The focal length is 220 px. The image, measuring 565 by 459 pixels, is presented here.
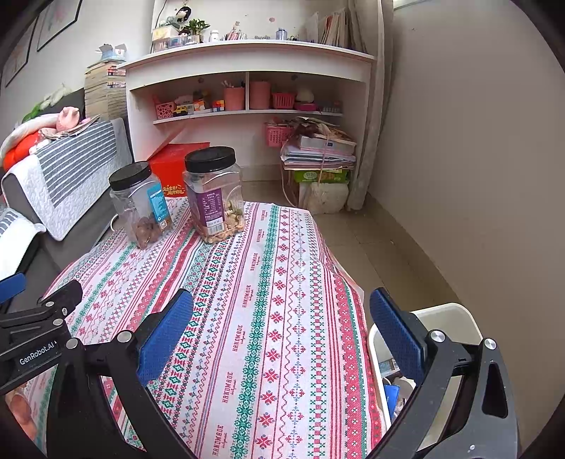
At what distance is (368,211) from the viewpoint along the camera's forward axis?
1024 millimetres

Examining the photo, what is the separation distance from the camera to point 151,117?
0.81 metres

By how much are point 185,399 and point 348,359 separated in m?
0.21

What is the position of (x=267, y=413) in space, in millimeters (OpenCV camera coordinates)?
(-17, 200, 176)

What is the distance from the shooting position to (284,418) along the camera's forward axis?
0.17m

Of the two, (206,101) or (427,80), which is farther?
(206,101)

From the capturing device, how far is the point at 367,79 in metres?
0.68

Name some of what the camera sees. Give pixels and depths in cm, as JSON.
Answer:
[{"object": "white bin", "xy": [455, 314], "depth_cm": 27.9}]

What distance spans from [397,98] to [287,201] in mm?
713

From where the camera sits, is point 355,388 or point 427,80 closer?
point 355,388

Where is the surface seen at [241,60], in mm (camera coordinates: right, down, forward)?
(-147, -605, 590)

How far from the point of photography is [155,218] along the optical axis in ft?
1.27

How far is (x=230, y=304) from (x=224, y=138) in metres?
1.07

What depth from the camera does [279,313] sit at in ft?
0.95

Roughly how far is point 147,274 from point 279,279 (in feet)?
0.79

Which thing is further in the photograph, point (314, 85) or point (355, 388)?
point (314, 85)

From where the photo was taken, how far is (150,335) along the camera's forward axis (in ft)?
0.21

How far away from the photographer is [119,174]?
1.047 ft
